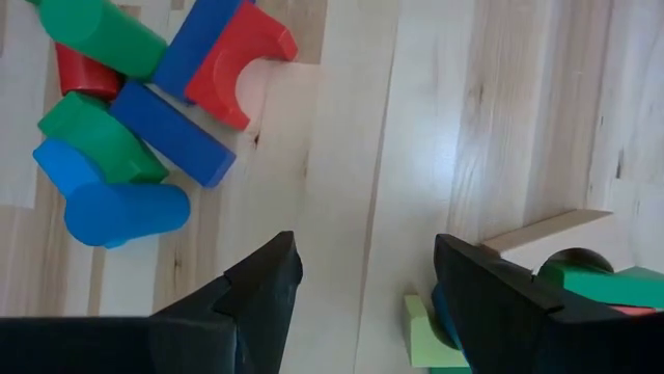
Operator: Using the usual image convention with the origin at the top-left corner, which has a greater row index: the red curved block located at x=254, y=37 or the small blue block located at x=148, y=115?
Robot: The small blue block
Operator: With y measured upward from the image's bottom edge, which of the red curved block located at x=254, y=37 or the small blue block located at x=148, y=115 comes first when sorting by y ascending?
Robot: The small blue block
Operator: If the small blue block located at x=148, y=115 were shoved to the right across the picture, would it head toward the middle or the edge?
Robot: The middle
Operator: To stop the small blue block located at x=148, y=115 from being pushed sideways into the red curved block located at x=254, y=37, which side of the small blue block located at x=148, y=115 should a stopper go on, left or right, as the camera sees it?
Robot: Right
